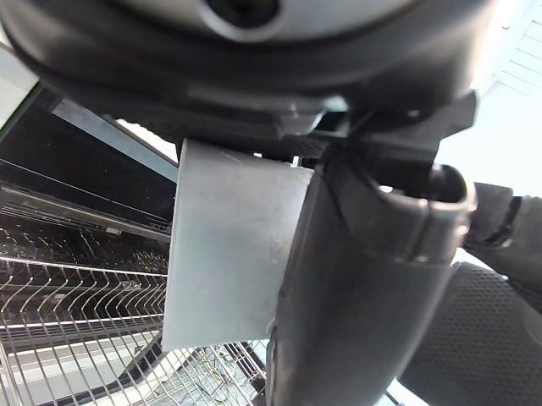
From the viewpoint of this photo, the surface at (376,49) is 45 mm away.
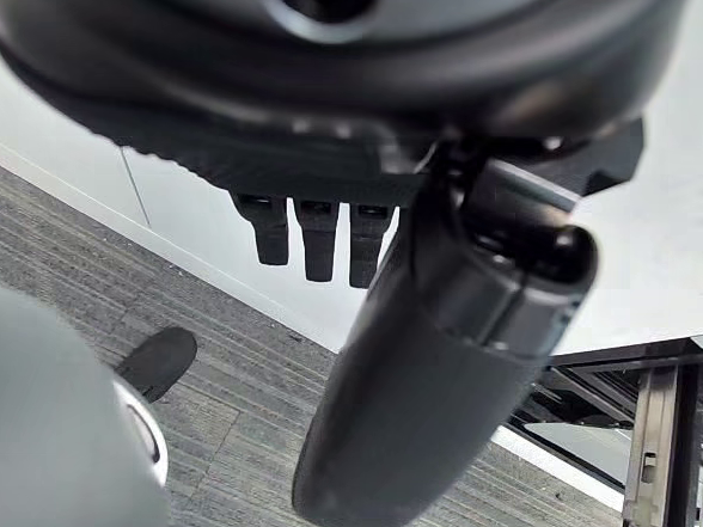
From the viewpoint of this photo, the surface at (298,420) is 641 mm away.
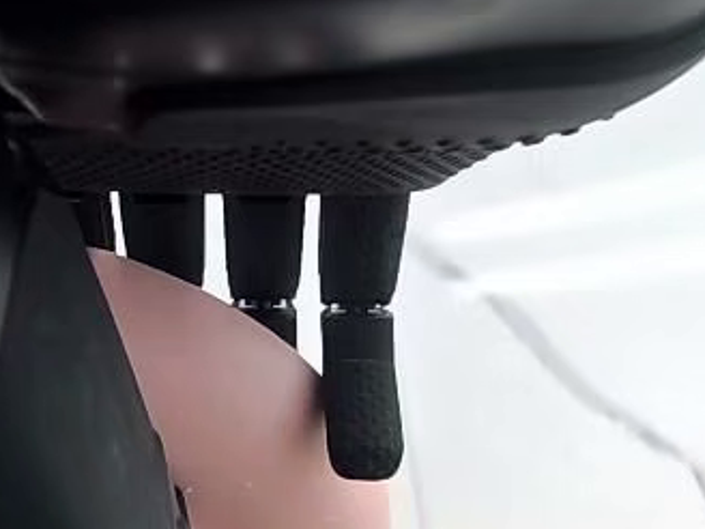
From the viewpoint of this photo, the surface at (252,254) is 152 mm away.
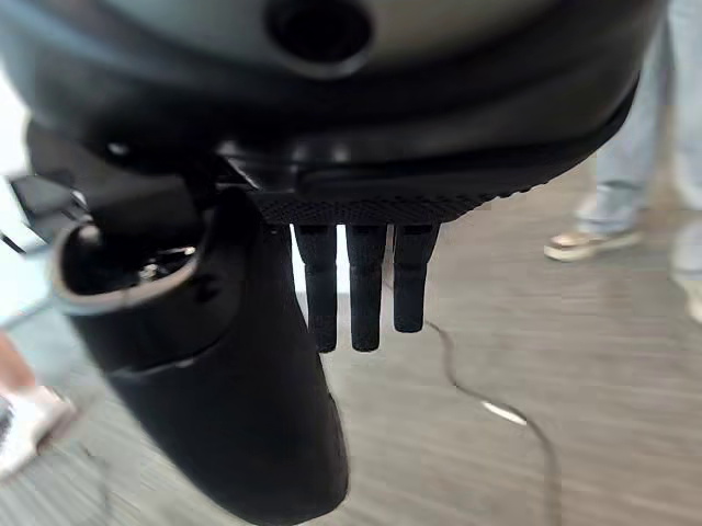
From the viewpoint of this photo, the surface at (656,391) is 652 mm away.
